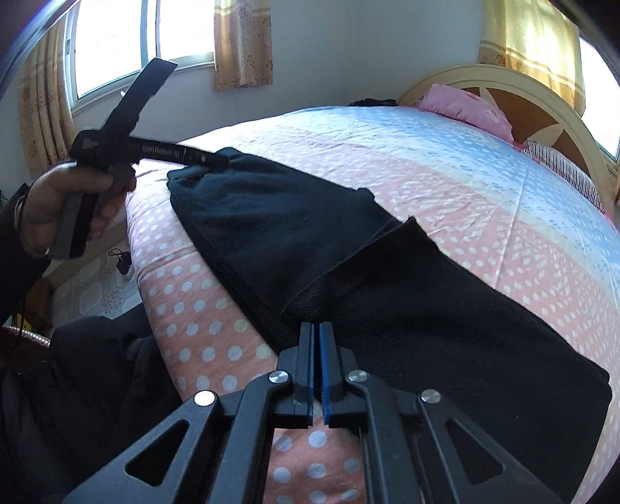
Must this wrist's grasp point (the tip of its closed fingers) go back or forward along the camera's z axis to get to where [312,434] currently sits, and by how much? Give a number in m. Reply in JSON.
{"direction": "back", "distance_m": 0.023}

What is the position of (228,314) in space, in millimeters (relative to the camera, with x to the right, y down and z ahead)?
(-60, 33, 159)

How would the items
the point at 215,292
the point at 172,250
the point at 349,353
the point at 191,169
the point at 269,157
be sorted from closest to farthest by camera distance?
the point at 349,353 → the point at 215,292 → the point at 172,250 → the point at 191,169 → the point at 269,157

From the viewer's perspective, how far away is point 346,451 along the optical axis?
0.322ft

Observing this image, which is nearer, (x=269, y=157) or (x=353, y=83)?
(x=269, y=157)

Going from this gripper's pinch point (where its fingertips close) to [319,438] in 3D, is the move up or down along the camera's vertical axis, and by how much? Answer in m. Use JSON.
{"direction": "down", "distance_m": 0.056}

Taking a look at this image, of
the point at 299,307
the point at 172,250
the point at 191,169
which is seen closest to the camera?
the point at 299,307

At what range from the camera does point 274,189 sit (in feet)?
0.846

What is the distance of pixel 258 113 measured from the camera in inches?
52.30

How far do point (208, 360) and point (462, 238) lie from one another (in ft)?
0.865

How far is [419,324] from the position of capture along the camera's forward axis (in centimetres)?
13.7

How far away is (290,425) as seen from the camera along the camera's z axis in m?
0.064

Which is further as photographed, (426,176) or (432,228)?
(426,176)

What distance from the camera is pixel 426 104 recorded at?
1.067 metres

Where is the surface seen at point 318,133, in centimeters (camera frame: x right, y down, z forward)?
(1.3, -31.1, 49.2)

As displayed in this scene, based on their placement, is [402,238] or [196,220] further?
[196,220]

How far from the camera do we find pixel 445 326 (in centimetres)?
13.5

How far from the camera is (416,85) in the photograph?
1.331 metres

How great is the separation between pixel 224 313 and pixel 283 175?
0.610 ft

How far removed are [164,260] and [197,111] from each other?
1363 mm

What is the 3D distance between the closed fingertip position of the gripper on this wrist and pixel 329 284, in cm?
3.6

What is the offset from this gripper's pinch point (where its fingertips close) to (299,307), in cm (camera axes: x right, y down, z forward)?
(-0.9, -1.2, 1.5)

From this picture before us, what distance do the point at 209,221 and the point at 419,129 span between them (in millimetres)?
728

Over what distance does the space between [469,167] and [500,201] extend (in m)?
0.130

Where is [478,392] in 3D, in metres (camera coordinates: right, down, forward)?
(0.100, 0.075, 0.102)

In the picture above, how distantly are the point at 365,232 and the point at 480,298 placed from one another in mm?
108

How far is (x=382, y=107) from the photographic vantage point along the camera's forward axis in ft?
3.308
